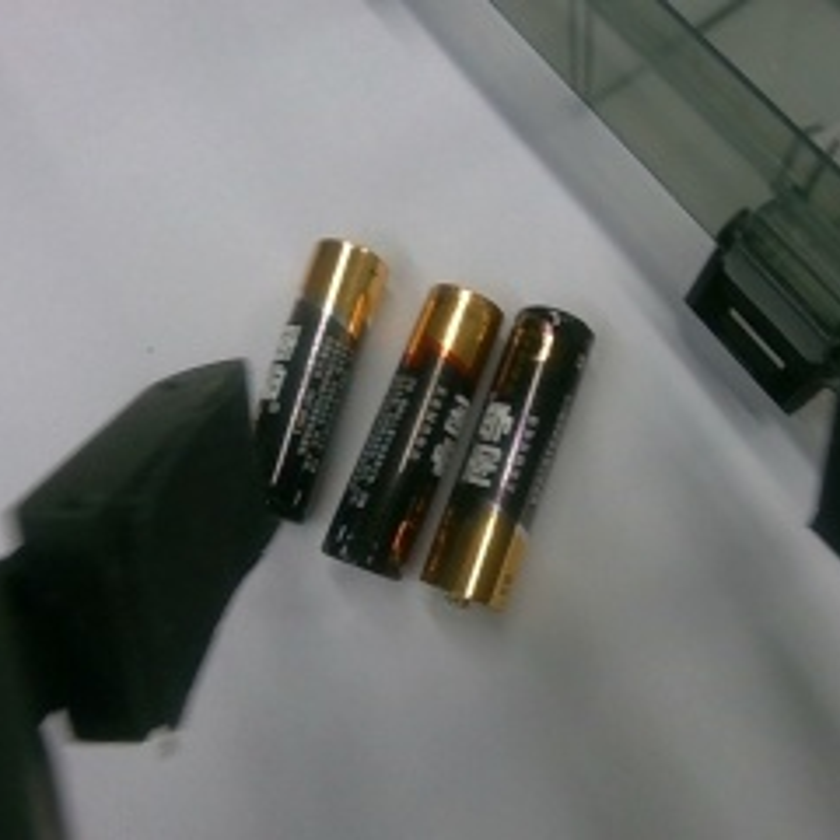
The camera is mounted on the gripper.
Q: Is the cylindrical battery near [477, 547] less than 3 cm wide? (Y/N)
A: Y
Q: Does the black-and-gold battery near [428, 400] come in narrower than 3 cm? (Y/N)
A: Y
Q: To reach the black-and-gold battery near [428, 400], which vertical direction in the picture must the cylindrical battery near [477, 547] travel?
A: up
